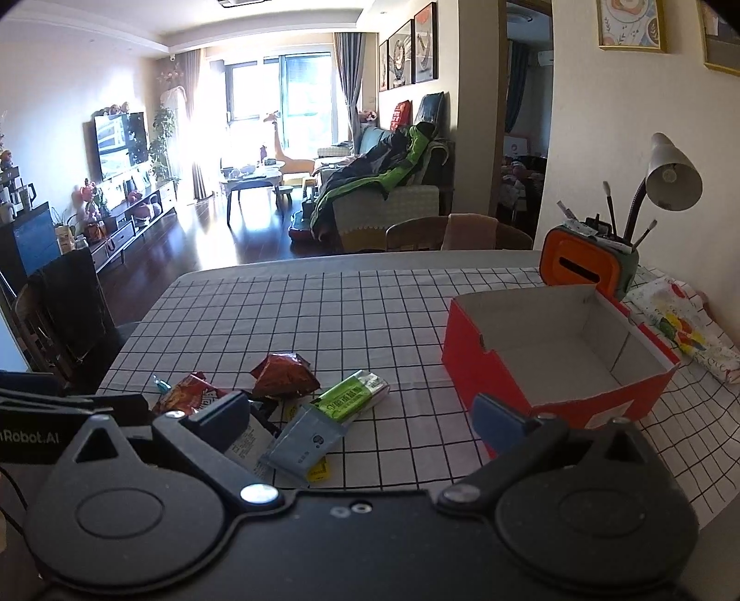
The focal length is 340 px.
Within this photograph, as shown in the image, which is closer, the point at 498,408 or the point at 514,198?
the point at 498,408

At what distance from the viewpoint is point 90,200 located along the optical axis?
2.313 m

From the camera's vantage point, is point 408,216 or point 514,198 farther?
point 514,198

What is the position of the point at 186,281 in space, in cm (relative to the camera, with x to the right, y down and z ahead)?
(-41.5, -7.9, 73.1)

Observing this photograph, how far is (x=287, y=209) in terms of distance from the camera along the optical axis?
3.787 meters

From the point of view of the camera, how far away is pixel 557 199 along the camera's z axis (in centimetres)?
117.3

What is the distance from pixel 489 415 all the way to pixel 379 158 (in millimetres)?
2398

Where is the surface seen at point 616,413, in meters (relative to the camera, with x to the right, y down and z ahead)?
(0.302, 0.119, 0.318)

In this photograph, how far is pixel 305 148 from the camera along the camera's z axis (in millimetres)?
4393

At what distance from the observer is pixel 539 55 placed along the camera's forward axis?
3419 mm

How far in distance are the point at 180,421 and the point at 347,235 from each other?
2.167 meters

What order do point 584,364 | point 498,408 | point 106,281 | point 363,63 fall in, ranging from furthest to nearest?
1. point 363,63
2. point 106,281
3. point 584,364
4. point 498,408

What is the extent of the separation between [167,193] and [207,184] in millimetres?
686

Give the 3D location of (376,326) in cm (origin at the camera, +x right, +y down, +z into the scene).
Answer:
(2.1, 1.9, 57.9)

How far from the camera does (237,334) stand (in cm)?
56.1

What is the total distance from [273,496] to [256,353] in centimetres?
48.8

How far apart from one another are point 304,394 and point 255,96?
16.238 ft

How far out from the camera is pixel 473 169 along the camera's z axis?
215.4 centimetres

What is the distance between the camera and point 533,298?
47.4 centimetres

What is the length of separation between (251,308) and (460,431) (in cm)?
43.3

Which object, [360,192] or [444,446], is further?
[360,192]

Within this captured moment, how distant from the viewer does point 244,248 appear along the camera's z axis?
9.611ft

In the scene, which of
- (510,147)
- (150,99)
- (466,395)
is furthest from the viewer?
(510,147)
